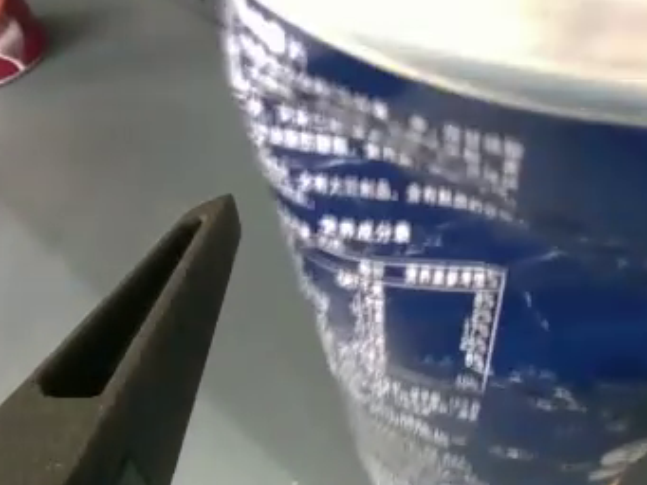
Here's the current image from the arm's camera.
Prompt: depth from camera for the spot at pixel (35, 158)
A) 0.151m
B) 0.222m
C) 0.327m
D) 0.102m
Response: C) 0.327m

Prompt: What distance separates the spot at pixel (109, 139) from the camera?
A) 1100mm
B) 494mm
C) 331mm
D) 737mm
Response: C) 331mm

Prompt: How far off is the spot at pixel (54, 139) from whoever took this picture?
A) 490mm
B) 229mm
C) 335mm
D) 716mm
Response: C) 335mm

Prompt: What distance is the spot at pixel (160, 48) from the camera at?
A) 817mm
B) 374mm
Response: B) 374mm

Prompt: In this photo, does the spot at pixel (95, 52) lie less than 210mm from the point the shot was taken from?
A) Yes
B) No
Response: B) No

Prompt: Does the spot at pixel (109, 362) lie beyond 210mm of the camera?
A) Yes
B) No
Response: B) No

